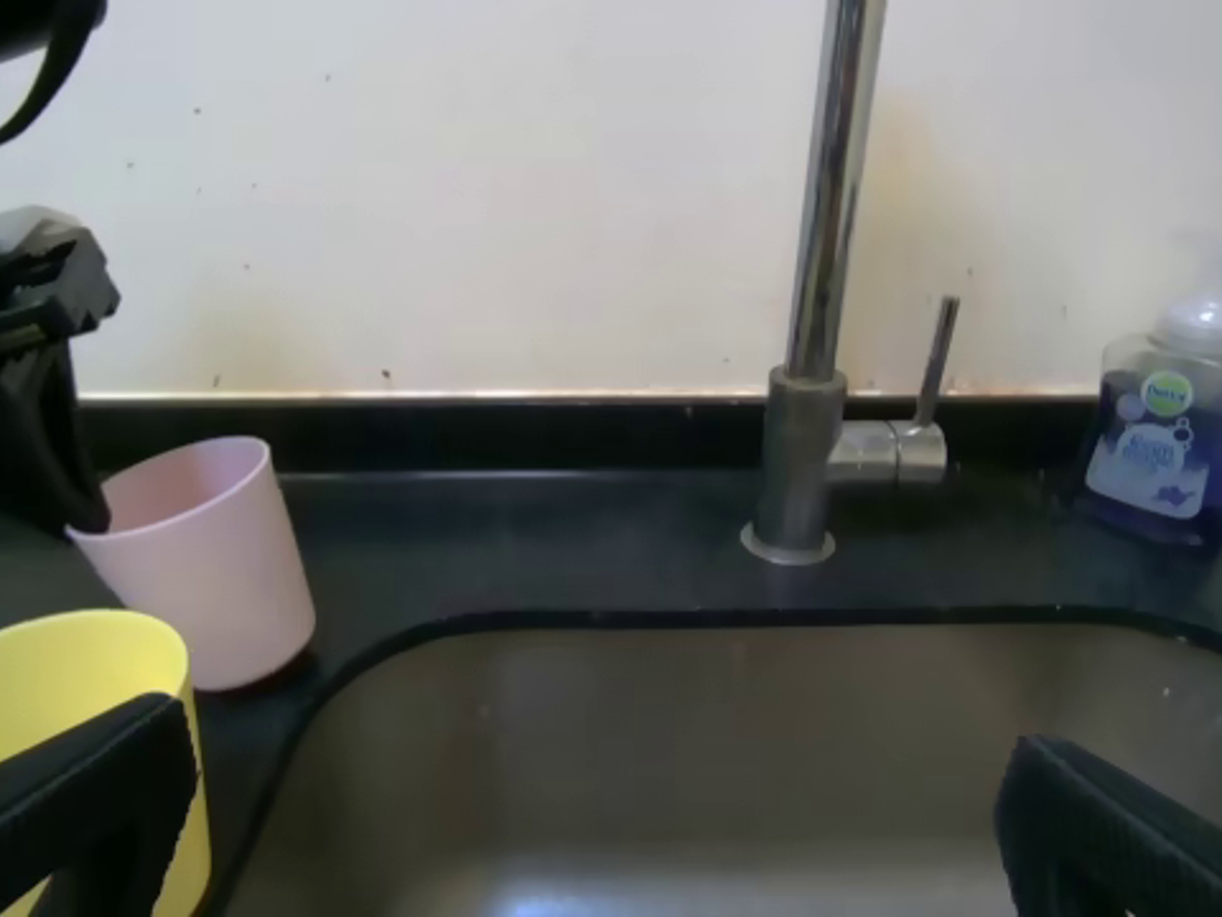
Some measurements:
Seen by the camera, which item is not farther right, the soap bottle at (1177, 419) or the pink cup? the pink cup
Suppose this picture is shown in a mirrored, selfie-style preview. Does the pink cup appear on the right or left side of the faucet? right
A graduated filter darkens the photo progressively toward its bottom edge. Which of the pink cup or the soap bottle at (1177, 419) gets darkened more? the pink cup
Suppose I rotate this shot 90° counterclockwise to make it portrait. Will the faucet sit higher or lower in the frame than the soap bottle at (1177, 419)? lower
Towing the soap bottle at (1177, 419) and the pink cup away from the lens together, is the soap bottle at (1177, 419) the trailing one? no
